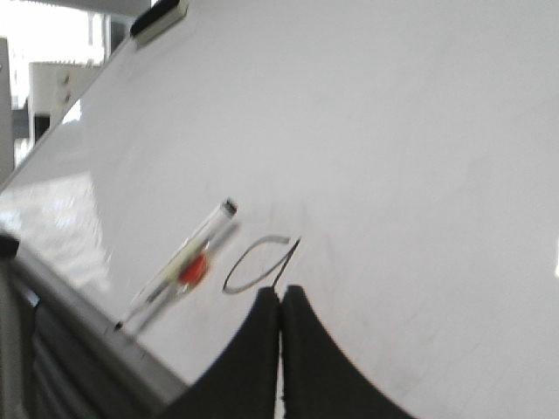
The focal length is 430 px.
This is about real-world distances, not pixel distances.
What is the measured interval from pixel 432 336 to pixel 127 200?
1.327ft

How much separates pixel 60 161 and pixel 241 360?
75.9cm

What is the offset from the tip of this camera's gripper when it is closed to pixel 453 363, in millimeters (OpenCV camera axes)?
(92, 57, 116)

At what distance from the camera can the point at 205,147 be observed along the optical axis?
19.80 inches

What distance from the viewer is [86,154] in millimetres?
690

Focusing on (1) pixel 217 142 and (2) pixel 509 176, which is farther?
(1) pixel 217 142

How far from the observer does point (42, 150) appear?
0.817 m

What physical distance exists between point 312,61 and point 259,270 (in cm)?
26.0

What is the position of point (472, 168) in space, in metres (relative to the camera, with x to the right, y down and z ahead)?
(0.131, -0.022, 0.297)

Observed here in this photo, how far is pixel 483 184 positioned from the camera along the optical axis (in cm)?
28.6

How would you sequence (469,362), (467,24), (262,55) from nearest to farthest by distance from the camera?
(469,362) → (467,24) → (262,55)

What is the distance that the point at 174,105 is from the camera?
61.5cm

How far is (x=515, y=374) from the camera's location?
0.216 meters

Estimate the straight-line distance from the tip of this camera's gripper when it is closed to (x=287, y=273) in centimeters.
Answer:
21.3

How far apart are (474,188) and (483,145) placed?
0.037 metres

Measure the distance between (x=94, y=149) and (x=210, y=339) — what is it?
468mm

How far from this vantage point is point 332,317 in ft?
0.943

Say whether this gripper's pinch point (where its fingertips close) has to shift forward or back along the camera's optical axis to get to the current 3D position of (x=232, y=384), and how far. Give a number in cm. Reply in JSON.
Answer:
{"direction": "back", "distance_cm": 4.8}

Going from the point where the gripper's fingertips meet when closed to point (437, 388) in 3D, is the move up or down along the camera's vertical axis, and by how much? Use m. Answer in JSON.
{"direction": "down", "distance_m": 0.069}

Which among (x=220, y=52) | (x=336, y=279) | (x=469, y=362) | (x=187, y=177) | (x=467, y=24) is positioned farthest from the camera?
(x=220, y=52)

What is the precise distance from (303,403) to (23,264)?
62.6 centimetres

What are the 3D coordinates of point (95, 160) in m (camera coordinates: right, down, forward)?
(-0.286, -0.061, 0.656)

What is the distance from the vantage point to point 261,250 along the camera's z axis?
1.173ft

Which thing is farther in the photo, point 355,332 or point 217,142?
point 217,142

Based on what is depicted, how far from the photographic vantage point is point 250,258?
0.358 meters

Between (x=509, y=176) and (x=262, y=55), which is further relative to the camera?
(x=262, y=55)

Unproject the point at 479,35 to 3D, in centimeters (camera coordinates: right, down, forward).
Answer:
(16.6, -14.0, 36.5)
